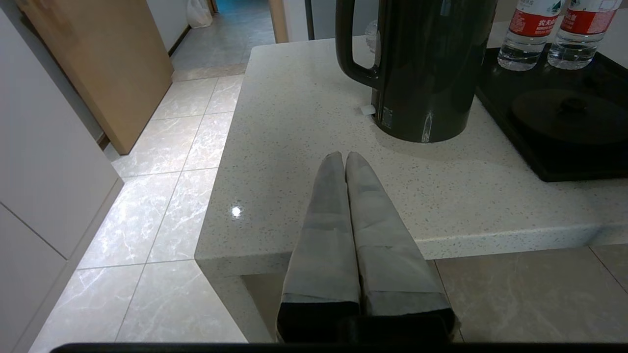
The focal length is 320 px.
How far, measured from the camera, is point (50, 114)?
131.1cm

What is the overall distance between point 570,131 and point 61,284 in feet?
5.48

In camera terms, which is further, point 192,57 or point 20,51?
point 192,57

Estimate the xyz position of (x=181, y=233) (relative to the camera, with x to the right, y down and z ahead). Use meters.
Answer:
(-0.604, 0.233, 1.464)

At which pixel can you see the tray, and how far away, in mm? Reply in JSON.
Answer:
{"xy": [550, 166], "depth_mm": 375}

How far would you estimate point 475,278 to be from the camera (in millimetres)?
1205

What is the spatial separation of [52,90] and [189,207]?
73.6 centimetres

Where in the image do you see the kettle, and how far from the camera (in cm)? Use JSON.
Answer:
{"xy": [425, 68], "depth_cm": 37.9}

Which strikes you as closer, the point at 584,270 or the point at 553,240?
the point at 553,240

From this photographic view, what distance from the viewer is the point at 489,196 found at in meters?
0.37

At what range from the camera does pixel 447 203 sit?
36.3 centimetres

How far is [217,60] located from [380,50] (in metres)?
3.05

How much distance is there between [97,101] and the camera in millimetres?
1733

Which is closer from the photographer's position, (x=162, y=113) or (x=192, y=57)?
(x=162, y=113)

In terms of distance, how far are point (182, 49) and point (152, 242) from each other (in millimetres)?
2685

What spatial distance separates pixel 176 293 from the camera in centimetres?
124.9

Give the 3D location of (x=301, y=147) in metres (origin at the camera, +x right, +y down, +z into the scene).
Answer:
(-0.017, -0.049, 0.455)

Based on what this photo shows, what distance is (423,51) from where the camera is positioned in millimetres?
367

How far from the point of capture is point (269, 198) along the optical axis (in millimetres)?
384
